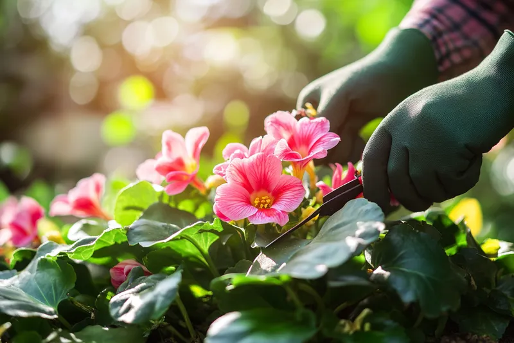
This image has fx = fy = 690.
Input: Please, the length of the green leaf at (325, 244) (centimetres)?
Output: I'd guess 11 cm.
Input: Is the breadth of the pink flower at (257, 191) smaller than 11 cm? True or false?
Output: True
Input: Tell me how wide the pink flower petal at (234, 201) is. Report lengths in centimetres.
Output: That'd be about 3 cm.
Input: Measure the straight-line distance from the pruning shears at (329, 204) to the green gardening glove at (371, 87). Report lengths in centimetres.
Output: Somewhere around 20 cm.
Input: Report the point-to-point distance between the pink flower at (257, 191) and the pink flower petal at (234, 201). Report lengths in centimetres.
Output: Straight line: 3 cm.
